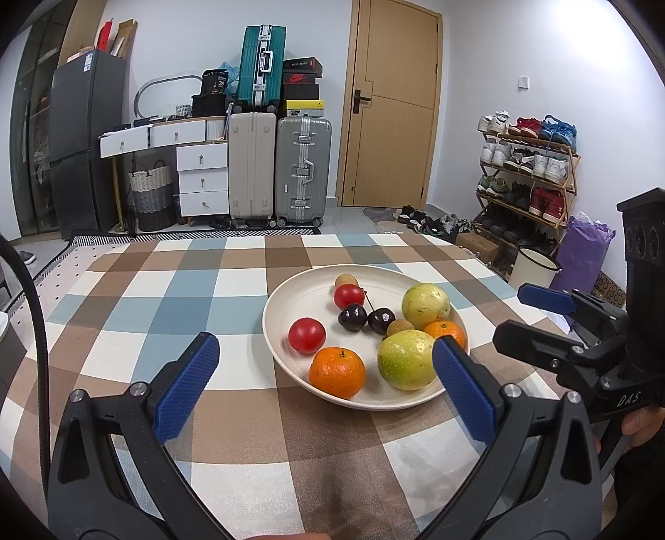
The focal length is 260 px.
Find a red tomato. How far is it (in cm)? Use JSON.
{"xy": [306, 332], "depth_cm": 23.5}
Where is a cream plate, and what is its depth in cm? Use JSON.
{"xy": [306, 295], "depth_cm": 31.5}
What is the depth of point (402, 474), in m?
0.137
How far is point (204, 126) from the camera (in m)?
1.424
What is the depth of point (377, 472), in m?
0.139
